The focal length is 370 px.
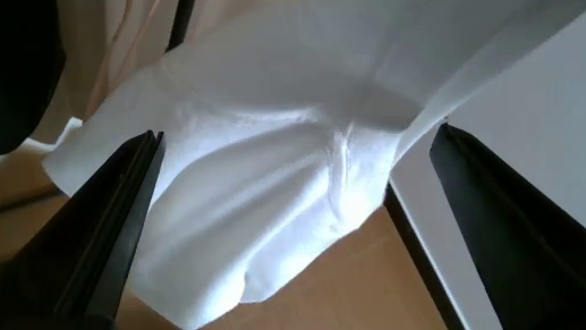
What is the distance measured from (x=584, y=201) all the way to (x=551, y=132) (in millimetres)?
198

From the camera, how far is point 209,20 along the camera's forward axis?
36.38 inches

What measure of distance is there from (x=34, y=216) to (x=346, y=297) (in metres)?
1.072

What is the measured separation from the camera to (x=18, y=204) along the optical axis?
3.342 ft

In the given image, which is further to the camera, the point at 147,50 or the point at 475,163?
the point at 147,50

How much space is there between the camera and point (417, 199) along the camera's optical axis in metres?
1.469

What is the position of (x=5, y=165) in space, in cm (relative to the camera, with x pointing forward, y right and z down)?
(103.8, -84.8, 0.0)

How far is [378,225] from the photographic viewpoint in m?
1.574

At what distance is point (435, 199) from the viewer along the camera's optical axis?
140.6 cm

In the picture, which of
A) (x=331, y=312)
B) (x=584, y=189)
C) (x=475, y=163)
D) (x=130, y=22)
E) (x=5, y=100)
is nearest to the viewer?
(x=475, y=163)

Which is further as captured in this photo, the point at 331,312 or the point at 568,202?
the point at 331,312

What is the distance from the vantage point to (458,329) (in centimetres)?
144.7

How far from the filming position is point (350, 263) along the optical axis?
1456 millimetres

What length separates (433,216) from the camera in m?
1.430

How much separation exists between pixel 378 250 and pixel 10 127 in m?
1.326

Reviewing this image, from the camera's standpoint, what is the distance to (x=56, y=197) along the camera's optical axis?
3.513 feet

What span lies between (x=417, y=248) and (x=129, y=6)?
132.6 centimetres

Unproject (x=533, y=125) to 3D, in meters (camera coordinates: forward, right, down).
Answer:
(1.067, 0.675, -0.112)

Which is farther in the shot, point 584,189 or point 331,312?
point 331,312

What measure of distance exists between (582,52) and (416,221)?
0.787 m

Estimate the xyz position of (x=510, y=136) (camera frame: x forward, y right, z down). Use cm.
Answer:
(112.5, 64.6, -8.5)

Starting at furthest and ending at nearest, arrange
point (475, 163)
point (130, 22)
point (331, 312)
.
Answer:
1. point (331, 312)
2. point (130, 22)
3. point (475, 163)

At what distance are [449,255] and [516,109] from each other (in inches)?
23.48
